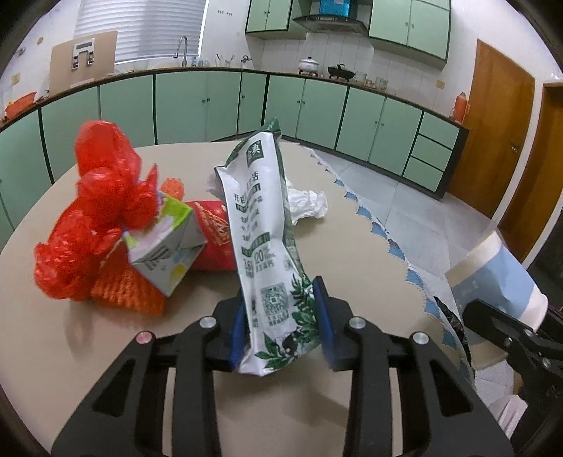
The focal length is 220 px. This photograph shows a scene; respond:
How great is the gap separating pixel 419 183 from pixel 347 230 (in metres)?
1.986

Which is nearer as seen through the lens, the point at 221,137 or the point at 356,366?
the point at 356,366

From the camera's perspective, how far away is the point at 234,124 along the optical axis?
1.983 metres

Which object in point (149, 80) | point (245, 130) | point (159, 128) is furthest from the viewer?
point (245, 130)

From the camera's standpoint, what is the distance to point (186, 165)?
313mm

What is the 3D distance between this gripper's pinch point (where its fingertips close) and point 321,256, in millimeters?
77

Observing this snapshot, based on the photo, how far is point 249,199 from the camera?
0.113m

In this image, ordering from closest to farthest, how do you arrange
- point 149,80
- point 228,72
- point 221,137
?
point 149,80, point 228,72, point 221,137

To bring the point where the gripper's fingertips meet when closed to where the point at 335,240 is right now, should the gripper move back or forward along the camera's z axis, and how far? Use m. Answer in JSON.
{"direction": "forward", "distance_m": 0.088}

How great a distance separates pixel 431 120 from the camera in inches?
54.17

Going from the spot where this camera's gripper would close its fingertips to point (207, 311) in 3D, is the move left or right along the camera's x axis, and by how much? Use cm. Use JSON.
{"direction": "left", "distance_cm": 5.4}

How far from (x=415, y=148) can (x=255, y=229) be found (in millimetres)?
2067

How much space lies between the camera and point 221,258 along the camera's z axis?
0.513ft

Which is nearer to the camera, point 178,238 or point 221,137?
point 178,238

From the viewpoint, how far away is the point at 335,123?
1.921m

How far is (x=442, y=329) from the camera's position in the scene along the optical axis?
138mm

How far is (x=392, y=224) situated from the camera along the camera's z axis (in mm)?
1225

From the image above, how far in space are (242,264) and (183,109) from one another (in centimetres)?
180.4

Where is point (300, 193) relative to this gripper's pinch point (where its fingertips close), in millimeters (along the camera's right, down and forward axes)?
(16, -70, 72)

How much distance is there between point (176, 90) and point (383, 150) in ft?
6.135

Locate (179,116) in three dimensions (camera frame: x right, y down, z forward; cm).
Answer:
(-82.9, -91.2, 140.3)

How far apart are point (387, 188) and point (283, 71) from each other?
2102 mm

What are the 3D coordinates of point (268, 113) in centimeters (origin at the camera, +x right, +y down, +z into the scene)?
(-17.9, -135.8, 225.0)

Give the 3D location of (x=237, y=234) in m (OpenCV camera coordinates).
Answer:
(-0.024, 0.002, 0.109)

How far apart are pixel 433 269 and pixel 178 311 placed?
1.213 meters

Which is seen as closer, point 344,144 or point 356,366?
point 356,366

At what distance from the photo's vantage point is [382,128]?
1690 millimetres
